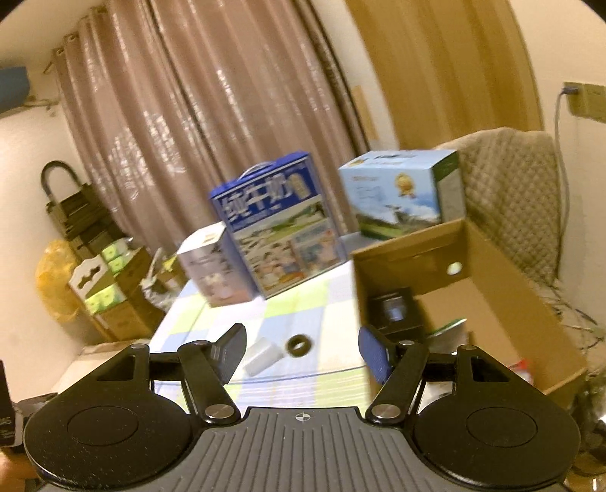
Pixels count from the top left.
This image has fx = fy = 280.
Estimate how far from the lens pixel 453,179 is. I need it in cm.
Looking through the camera, pixel 453,179 is about 50.9 cm away.
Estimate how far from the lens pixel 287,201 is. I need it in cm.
Looking through the camera, pixel 287,201 is about 59.2 cm away.
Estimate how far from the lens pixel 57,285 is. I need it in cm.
Looking through the camera, pixel 57,285 is about 117.7 cm away.
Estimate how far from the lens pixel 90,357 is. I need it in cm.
Looking through the camera, pixel 90,357 is about 127.6 cm away.
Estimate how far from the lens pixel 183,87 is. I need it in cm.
Looking through the camera, pixel 183,87 is about 129.5 cm away.
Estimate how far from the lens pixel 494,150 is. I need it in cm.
Looking through the camera, pixel 494,150 is about 58.0 cm away.
